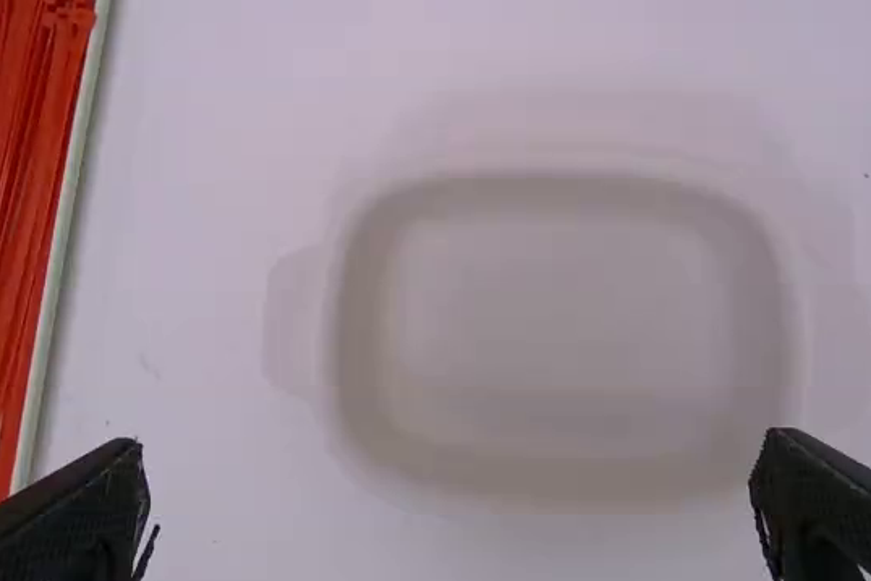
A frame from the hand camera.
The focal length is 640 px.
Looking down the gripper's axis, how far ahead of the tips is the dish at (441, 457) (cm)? 14.7 cm
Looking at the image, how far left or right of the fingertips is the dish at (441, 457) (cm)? Left: 0.6 cm
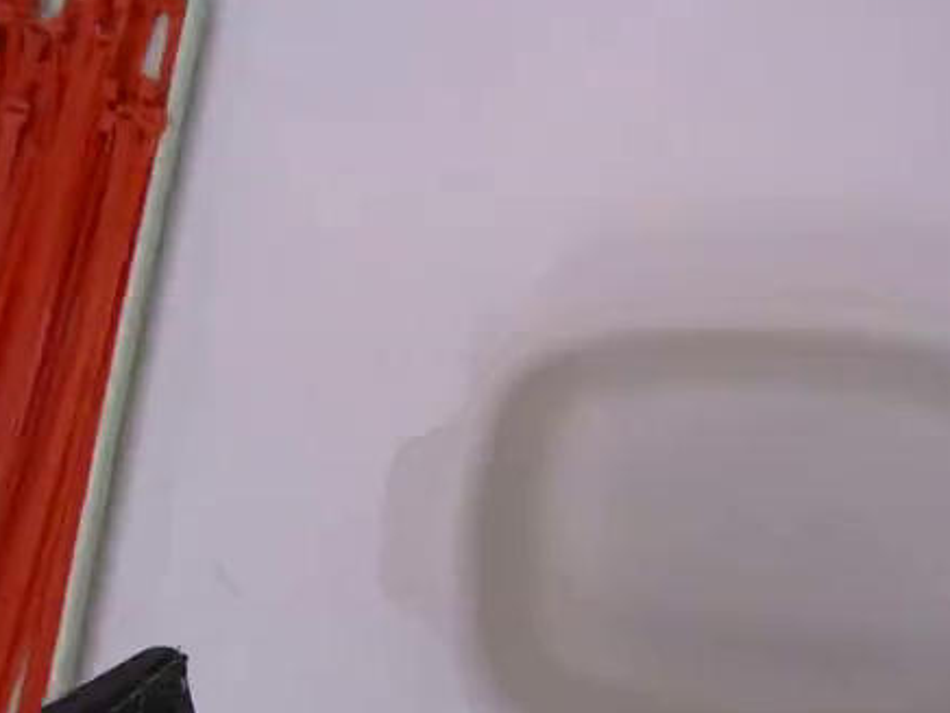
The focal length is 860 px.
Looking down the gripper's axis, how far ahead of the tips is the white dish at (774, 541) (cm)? 16.9 cm
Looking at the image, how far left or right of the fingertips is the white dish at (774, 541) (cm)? Right: 5.8 cm
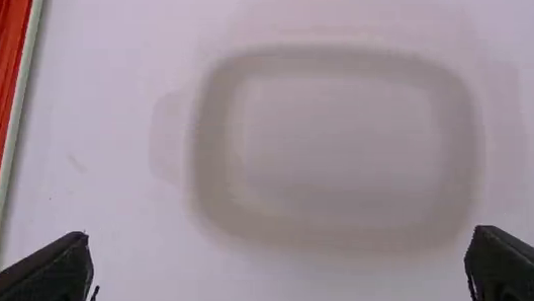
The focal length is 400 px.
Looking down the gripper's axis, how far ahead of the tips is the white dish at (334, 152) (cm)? 17.7 cm
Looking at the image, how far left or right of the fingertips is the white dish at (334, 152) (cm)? Right: 3.9 cm
